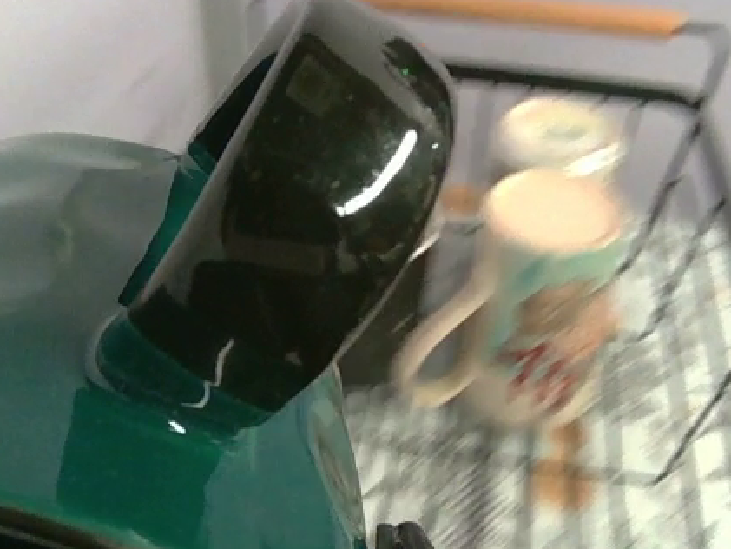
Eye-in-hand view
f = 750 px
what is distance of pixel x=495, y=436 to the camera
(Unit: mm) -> 497 millimetres
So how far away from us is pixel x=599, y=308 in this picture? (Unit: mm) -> 422 millimetres
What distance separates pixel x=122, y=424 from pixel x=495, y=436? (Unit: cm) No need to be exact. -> 46 centimetres
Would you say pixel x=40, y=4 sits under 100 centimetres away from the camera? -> Yes
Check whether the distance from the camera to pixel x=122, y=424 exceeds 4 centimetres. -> Yes
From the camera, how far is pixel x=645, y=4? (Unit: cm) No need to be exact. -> 62 centimetres
